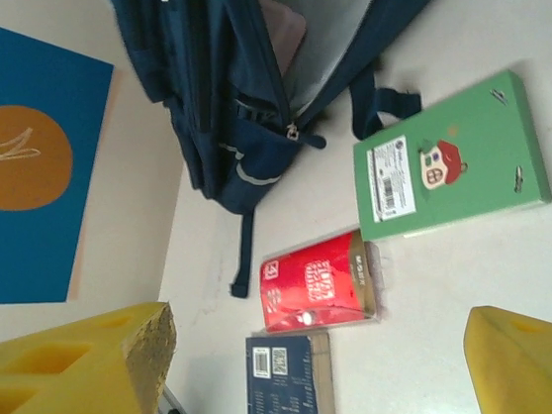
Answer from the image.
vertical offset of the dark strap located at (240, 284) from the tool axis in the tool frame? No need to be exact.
down 25 cm
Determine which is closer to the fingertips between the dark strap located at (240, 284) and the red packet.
the red packet
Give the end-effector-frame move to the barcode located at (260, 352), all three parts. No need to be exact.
left 6 cm, down 28 cm, forward 22 cm
